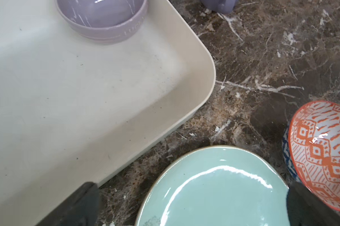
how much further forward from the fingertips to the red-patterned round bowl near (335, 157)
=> 0.133 meters
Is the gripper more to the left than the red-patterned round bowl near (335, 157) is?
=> yes
